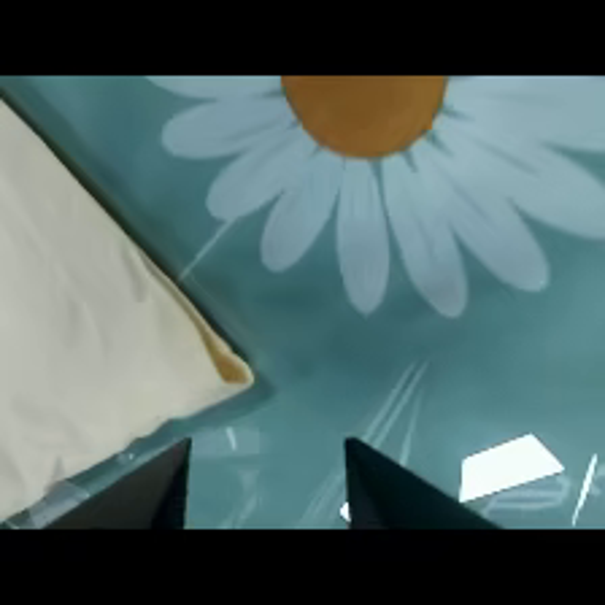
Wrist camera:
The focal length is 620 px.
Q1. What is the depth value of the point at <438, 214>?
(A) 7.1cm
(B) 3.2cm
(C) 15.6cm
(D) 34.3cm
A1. (C)

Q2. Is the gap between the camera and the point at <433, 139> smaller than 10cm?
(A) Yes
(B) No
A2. (B)

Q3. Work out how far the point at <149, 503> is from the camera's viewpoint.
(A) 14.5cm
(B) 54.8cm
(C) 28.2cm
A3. (A)

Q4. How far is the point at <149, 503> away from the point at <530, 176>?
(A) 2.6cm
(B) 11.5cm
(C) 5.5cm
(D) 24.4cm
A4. (B)

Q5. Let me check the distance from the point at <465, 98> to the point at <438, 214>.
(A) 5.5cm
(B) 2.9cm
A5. (B)

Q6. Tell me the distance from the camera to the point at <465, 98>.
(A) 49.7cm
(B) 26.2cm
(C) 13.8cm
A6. (C)

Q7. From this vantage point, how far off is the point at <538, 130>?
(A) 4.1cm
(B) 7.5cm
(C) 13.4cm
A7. (C)

